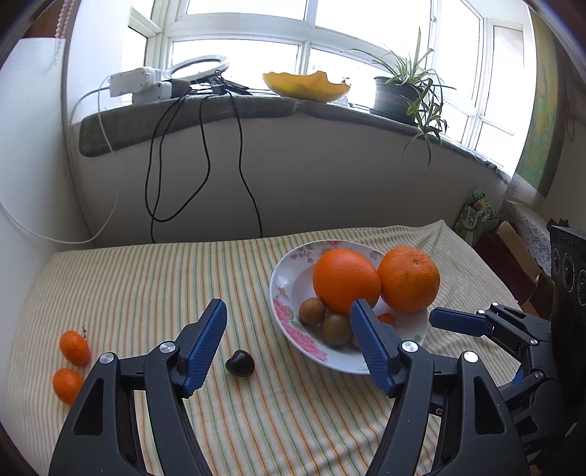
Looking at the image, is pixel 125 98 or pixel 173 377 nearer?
pixel 173 377

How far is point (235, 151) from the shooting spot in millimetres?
376

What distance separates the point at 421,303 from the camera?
0.630ft

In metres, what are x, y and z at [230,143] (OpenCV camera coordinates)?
(-0.105, -0.177, 0.364)

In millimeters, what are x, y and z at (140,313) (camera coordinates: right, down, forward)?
(-164, 77, 200)

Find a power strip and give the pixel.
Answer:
[135,82]

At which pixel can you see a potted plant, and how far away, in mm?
[399, 96], 425 mm

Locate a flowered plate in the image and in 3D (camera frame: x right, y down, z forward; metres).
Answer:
[274,292], at (-0.014, 0.048, 0.216)

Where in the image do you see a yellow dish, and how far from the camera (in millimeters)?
(305,86), 343 millimeters

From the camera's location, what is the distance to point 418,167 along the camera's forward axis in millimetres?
512

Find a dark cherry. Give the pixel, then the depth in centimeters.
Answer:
(240, 362), 16.7 centimeters

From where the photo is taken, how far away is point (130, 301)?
208mm

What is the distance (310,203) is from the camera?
0.497m

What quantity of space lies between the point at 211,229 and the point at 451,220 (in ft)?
2.745

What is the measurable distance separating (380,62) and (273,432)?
0.721m

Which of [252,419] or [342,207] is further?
[342,207]

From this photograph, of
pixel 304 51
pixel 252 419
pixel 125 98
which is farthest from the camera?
pixel 304 51

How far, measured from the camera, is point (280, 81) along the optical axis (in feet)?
1.167

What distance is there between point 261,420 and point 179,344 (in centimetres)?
12.6

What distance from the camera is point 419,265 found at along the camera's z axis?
19.8cm

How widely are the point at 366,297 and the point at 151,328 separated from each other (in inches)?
8.60

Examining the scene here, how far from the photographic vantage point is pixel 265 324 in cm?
22.0
